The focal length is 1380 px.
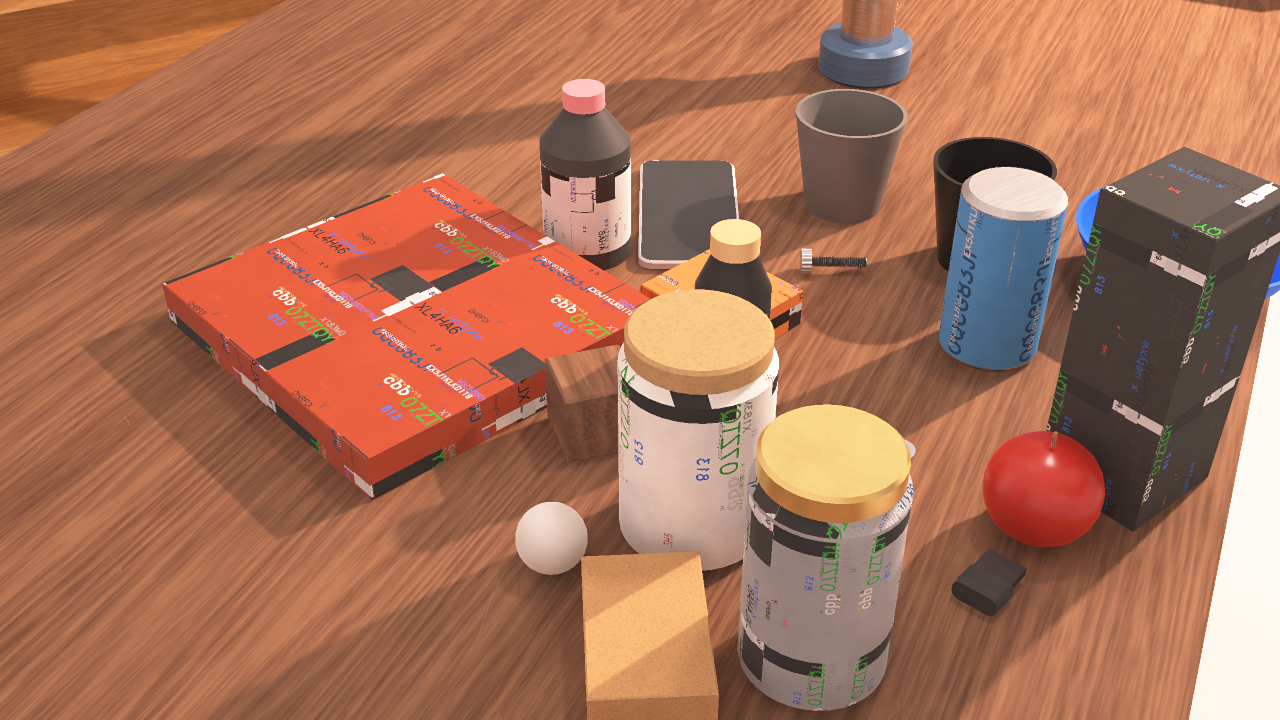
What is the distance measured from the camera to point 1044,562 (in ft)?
2.535

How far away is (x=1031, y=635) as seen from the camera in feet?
2.390

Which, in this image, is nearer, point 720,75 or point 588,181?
point 588,181

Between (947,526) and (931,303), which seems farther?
(931,303)

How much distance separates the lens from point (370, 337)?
0.893m

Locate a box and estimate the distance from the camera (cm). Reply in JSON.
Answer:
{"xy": [647, 638], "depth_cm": 68.7}

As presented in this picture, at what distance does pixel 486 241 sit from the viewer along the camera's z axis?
99.0 cm

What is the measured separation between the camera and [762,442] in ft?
2.084

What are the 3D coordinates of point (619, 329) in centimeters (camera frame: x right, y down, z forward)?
(-1.3, -2.0, 90.1)

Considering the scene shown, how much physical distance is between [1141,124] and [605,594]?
758 mm

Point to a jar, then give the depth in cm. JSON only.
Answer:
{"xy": [692, 421], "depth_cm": 69.7}

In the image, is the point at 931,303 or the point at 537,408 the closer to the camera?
the point at 537,408

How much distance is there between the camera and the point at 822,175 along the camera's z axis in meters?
1.052

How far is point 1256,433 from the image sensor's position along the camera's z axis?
2166mm

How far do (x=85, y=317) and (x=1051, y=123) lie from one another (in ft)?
2.669

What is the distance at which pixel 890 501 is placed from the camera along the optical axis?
24.19 inches

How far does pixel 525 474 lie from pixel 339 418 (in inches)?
4.57

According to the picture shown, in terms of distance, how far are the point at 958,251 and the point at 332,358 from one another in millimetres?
406

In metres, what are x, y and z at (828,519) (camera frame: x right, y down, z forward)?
(0.083, 0.071, 0.610)
